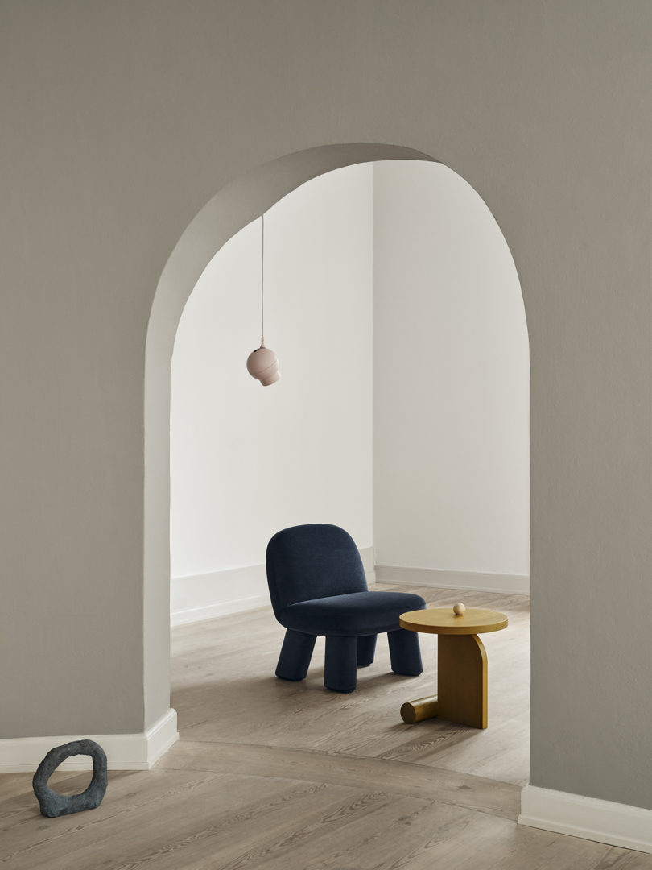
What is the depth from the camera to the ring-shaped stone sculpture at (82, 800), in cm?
303.7
